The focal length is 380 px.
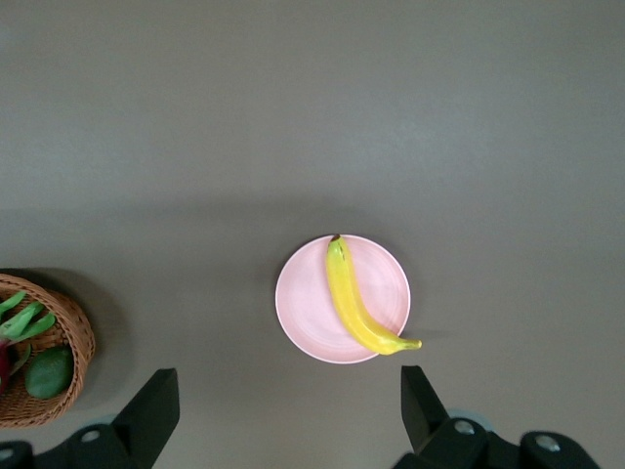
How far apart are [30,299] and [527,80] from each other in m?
0.792

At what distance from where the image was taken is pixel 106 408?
636mm

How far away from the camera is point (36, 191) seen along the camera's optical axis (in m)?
0.586

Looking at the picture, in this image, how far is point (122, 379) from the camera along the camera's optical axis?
626 millimetres

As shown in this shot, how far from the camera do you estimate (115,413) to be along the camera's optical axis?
25.06 inches

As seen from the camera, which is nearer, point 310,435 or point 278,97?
point 278,97

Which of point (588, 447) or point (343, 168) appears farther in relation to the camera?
point (588, 447)

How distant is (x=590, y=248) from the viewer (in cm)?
54.1

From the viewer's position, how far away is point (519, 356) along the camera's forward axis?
0.573 metres

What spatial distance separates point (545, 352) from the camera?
56.9 cm

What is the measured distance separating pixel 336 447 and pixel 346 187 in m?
0.425

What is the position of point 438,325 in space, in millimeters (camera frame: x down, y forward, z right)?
(137, 574, 189)

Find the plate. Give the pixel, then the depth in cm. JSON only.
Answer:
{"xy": [302, 307], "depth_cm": 57.3}

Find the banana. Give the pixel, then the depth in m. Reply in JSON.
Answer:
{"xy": [353, 303], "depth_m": 0.534}

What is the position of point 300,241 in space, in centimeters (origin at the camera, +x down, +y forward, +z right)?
(0.9, 56.9, -2.2)

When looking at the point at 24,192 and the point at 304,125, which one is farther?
the point at 24,192

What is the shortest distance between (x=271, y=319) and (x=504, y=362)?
0.364 meters

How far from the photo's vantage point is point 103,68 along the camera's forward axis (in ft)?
1.803

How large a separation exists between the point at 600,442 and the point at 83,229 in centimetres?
87.3
